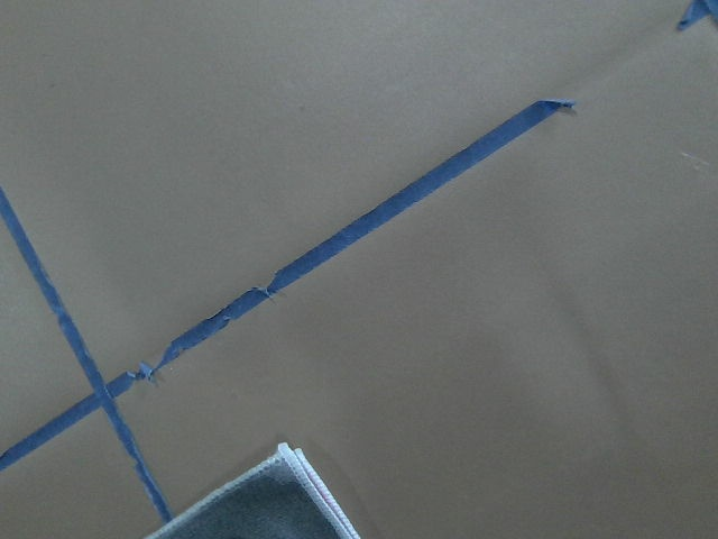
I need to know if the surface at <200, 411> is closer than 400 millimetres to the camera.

Yep

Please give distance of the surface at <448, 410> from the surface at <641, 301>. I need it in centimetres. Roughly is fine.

11

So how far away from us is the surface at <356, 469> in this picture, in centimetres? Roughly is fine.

29

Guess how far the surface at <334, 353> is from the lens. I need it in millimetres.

294

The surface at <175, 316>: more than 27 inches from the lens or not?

Nope

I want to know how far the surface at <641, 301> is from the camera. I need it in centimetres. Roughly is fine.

26

